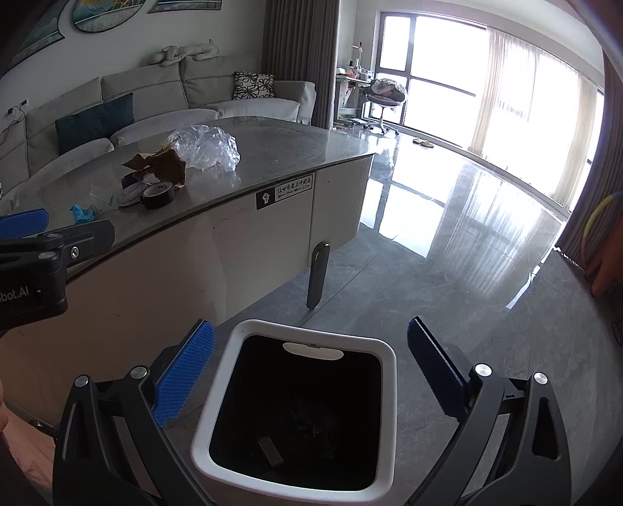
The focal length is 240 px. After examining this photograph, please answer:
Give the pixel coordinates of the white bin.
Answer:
(238, 389)

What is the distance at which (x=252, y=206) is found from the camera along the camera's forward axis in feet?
1.094

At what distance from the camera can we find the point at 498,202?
152.8 centimetres

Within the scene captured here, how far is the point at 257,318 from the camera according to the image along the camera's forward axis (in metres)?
0.617

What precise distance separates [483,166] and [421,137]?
1.055 metres

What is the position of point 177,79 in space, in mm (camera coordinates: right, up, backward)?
(-1117, 1481, -1348)

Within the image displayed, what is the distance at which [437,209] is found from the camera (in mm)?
1228

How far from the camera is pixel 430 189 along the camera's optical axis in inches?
57.17

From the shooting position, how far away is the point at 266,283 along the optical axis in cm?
46.6

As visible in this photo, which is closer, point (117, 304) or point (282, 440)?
point (117, 304)

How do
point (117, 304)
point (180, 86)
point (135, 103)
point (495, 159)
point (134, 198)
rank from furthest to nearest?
point (495, 159) → point (180, 86) → point (135, 103) → point (134, 198) → point (117, 304)

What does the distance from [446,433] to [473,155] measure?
11.633 feet

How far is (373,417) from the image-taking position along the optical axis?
21.5cm

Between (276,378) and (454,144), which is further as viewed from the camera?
(454,144)

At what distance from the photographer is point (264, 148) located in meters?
0.434

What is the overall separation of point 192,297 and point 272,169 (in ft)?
0.756

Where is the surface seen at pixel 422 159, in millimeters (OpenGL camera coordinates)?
(1124, 980, -2084)

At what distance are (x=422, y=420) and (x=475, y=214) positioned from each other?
1.347 m
